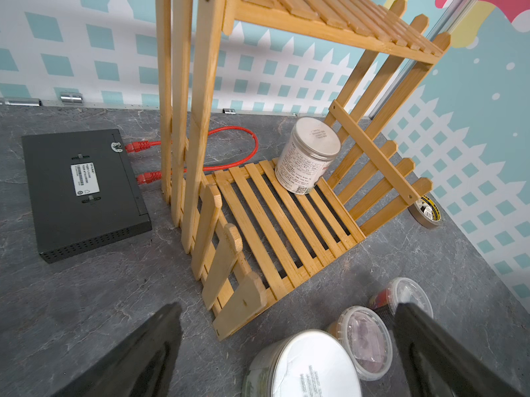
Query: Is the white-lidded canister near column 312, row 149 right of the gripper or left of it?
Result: right
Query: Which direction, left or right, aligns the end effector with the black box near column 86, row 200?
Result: left
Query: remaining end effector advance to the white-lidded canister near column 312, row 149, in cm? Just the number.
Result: 26.4
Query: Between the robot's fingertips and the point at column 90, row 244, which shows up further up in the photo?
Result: the point at column 90, row 244
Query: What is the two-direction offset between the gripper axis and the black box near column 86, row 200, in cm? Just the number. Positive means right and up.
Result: [-23.3, -3.7]
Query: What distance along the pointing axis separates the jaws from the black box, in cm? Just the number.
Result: 16.6
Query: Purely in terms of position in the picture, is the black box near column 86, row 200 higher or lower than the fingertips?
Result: higher
